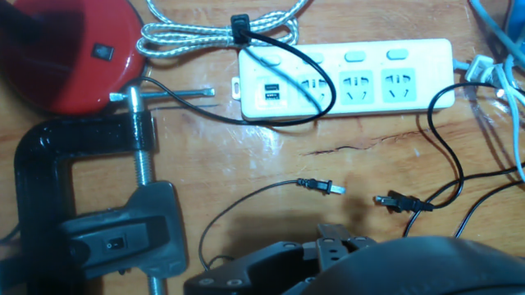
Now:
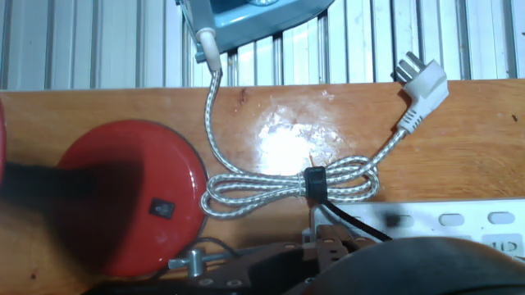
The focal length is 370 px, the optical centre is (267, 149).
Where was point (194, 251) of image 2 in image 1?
[132, 88]
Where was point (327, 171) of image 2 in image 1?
[252, 22]
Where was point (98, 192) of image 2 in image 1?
[43, 37]
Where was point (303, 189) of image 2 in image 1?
[231, 38]
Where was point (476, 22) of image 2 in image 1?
out of view
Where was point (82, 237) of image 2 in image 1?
[31, 77]
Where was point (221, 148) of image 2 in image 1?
[158, 6]
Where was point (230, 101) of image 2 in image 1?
out of view
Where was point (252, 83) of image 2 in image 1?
out of view
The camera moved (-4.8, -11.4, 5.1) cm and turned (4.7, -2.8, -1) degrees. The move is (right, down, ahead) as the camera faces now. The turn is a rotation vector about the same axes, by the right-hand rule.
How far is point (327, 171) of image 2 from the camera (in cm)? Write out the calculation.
Match in image 1: (252, 22)
Lens distortion: small
Without the rotation = (252, 22) rotated by (-4.7, 2.8, 1) degrees = (272, 55)
Parallax in y = 55 − 171 = -116 px
Pixels from centre = 55 − 149 = -94 px
Depth = (focal length × move down − pixels from centre × move ahead) / parallax = (370 × (-11.4) − (-94) × 5.1) / (-116) = (-4218 − (-479.4)) / (-116) = -3738.6 / (-116) = 32.2 cm
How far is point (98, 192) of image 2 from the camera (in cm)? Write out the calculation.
Match in image 1: (43, 37)
Lens distortion: small
Without the rotation = (43, 37) rotated by (-4.7, 2.8, 1) degrees = (73, 68)
Parallax in y = 68 − 192 = -124 px
Pixels from centre = 68 − 149 = -81 px
Depth = (focal length × move down − pixels from centre × move ahead) / parallax = (370 × (-11.4) − (-81) × 5.1) / (-124) = (-4218 − (-413.1)) / (-124) = -3804.9 / (-124) = 30.7 cm
